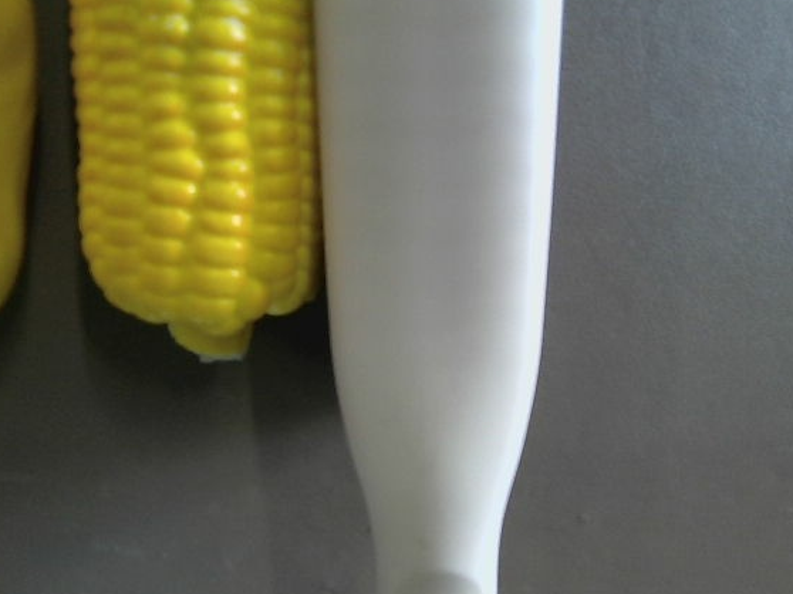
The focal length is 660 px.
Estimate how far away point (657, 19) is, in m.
0.161
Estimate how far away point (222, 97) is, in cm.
10.8
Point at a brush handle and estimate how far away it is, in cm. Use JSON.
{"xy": [439, 78], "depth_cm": 10.3}
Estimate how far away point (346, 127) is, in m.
0.110
